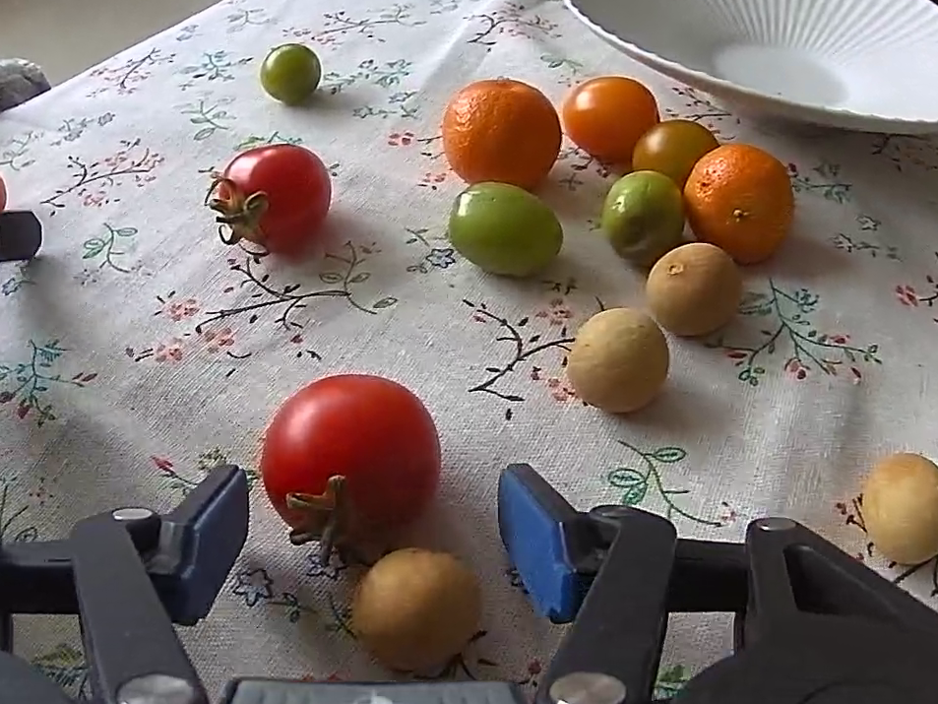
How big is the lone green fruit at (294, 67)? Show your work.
True size ≈ 2.8 cm
Endpoints: (273, 99), (308, 47)
Apparent size = √((308 - 273)² + (99 - 47)²) = 63 px
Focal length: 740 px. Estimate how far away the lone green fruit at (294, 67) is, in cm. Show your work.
Depth = focal length · true size / apparent size = 740 · 2.8 / 63 = 32.9 cm
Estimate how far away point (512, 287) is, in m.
0.223
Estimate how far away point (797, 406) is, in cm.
17.4
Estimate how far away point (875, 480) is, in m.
0.144
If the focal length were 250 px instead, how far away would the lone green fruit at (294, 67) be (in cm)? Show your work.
Depth = focal length · true size / apparent size = 250 · 2.8 / 63 = 11.1 cm
